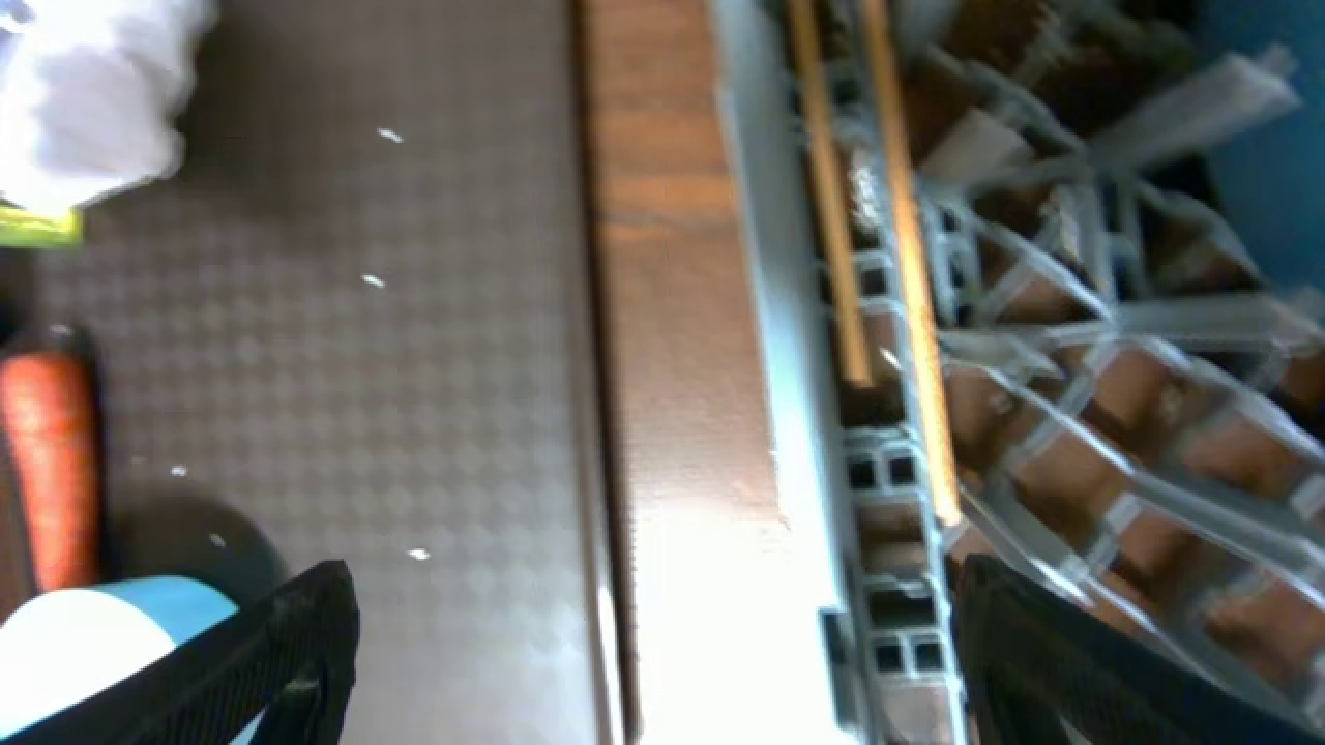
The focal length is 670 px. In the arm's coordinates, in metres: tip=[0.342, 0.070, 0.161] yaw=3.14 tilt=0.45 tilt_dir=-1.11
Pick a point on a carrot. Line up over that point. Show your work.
Carrot: at (44, 375)
Going straight down, the gripper lands at: (750, 446)
Error right in the picture ≈ -0.316 m
Error up in the picture ≈ 0.024 m
Picture right, in the arm's axes = (cos(yaw), sin(yaw)) = (cos(3.14), sin(3.14)) = (-1.000, 0.002)
Picture up, in the arm's axes = (-sin(yaw), cos(yaw)) = (-0.002, -1.000)
Move = error right × picture right + error up × picture up = -0.316 × (-1.000, 0.002) + 0.024 × (-0.002, -1.000) = (0.316, -0.025) m
New position = tip + move = (0.342, 0.070) + (0.316, -0.025) = (0.658, 0.045) m
Distance to move = √(0.316² + (-0.025)²) = 0.317 m
Lined up already (within 0.02 m)? 0.317 ≥ 0.02, so no
